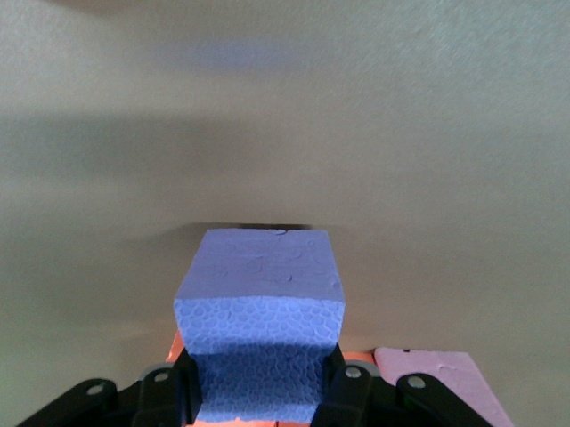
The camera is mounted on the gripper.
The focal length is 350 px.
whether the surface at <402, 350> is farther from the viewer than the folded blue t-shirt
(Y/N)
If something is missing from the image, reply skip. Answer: skip
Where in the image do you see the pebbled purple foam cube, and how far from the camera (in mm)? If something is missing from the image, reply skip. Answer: <258, 334>, 120 mm
